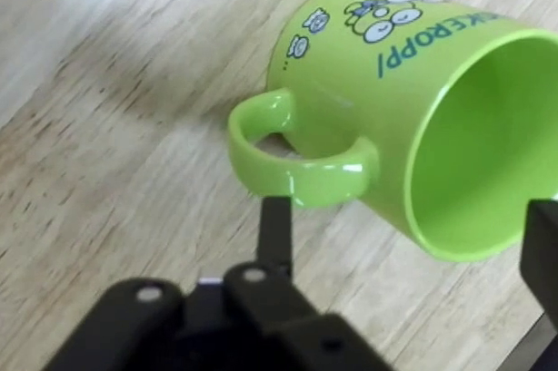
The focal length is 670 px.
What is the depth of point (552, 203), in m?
0.158
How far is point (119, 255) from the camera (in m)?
0.277
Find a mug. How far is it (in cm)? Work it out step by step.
Pixel: (362, 90)
Endpoints: (378, 214), (452, 2)
Size in the image = sqrt((452 - 378)**2 + (214 - 2)**2) = 225 px
Actual size ~ 7.8 cm
Distance from the camera = focal length * actual size / size in the image = 670 * 7.8 / 225 = 23.2 cm
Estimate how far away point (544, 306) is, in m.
0.156
